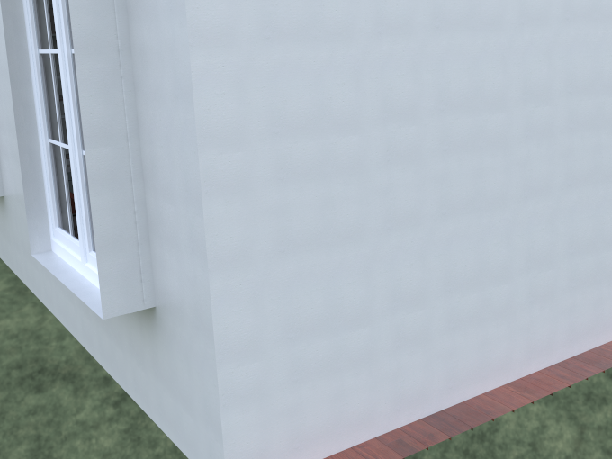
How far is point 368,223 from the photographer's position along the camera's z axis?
3.78m

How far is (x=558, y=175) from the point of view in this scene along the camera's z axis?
4404mm

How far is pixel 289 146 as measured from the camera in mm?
3478

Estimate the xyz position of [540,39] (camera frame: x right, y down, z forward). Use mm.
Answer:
(1261, -1020, 4152)

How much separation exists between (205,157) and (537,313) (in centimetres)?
225

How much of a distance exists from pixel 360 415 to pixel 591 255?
1.76 meters

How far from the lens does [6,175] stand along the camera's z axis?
694 cm

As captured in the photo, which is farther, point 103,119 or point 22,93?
point 22,93

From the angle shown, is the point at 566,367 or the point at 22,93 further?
the point at 22,93

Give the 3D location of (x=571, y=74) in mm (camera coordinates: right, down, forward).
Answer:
(1481, -863, 4320)

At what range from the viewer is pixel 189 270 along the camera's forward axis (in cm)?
358

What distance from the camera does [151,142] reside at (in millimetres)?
3722

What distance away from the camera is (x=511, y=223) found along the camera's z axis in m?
4.28

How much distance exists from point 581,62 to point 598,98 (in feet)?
0.85

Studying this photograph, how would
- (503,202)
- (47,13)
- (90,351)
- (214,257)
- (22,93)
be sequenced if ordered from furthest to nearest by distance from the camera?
(90,351)
(22,93)
(47,13)
(503,202)
(214,257)

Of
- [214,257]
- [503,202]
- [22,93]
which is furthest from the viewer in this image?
[22,93]

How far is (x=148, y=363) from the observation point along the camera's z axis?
4322mm

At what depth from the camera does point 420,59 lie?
3.76 metres

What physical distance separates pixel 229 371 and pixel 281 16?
1.54 m

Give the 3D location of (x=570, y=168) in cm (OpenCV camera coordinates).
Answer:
(150, -34, 444)

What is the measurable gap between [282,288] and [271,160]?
58cm

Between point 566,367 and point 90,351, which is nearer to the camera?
point 566,367

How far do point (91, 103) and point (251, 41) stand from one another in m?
0.89
